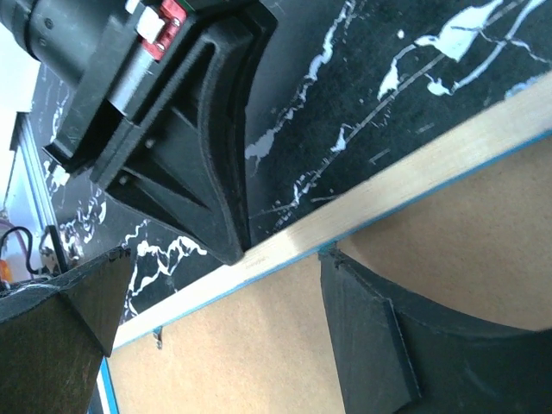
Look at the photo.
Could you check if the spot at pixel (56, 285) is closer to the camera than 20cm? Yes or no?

yes

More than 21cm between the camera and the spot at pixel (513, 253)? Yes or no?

no

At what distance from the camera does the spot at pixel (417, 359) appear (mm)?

71mm

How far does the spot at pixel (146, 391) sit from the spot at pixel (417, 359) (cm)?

31.4cm

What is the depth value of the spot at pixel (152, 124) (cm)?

14.4cm

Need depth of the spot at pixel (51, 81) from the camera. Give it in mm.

460mm

